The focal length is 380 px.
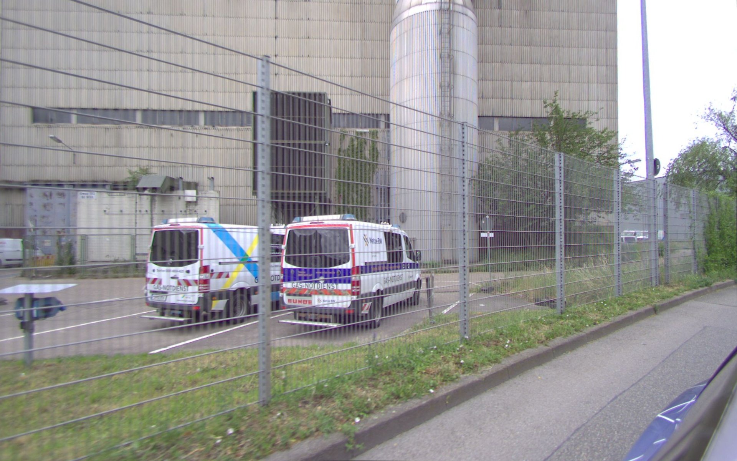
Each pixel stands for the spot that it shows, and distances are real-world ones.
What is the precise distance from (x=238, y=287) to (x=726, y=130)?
45.1m

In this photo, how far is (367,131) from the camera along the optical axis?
3.43 metres

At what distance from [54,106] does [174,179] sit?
90.9 feet

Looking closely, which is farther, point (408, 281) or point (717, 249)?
point (717, 249)

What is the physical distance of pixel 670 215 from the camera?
31.2ft

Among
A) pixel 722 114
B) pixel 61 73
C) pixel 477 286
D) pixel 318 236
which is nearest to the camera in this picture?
pixel 61 73

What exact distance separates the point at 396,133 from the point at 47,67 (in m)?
2.59

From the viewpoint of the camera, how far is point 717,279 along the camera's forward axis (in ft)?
33.3

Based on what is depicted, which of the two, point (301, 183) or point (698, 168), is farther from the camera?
point (698, 168)

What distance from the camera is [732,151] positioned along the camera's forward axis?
103 ft

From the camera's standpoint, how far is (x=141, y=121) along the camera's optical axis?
2.25 m

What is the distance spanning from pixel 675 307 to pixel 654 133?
446 centimetres

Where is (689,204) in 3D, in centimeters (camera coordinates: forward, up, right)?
(1045, 56, 894)

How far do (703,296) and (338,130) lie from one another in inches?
384

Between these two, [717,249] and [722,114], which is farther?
[722,114]

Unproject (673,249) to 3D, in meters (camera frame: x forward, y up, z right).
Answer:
(9.57, -0.57, 7.79)

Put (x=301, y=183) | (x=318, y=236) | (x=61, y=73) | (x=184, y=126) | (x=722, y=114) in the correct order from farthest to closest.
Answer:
(x=722, y=114) → (x=301, y=183) → (x=318, y=236) → (x=184, y=126) → (x=61, y=73)

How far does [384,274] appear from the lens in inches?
358

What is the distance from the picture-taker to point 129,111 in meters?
2.21

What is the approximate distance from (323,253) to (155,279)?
7337 millimetres

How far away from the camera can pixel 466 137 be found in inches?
175

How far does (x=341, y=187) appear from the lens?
3171cm

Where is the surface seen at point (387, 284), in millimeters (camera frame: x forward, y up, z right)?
(9340, -1382, 596)
